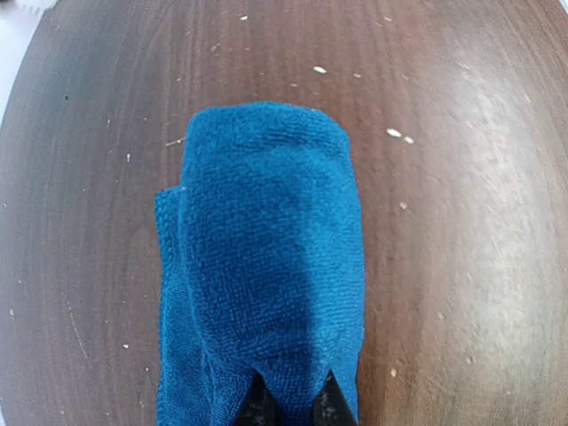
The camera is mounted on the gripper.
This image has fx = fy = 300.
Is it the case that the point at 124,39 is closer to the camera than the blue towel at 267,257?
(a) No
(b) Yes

a

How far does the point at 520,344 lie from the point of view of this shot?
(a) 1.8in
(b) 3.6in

b

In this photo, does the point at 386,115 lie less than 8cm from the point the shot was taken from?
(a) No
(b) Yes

a

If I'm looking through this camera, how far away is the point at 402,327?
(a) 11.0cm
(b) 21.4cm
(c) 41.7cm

a

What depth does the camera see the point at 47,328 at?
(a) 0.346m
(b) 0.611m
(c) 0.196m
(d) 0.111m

c

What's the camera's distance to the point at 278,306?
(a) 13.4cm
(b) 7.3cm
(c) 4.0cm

b

